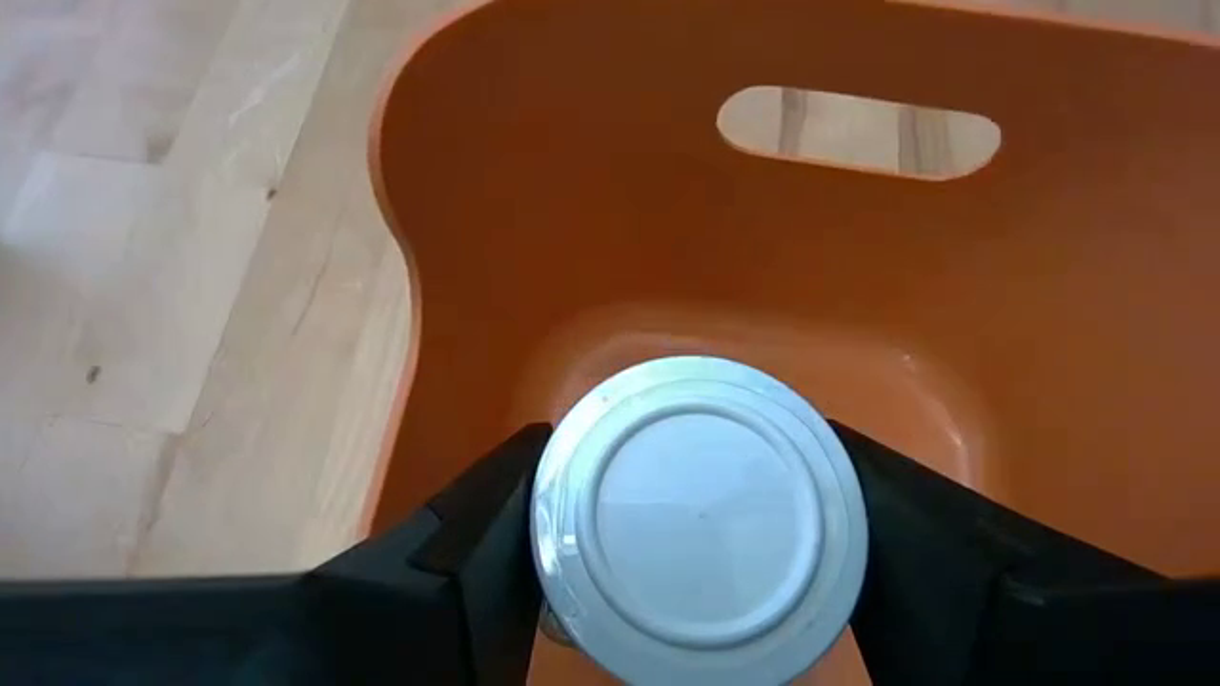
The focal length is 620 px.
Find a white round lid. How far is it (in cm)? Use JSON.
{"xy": [696, 519], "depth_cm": 8.1}
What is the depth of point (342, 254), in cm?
23.0
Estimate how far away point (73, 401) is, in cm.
20.7
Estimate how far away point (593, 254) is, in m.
0.186
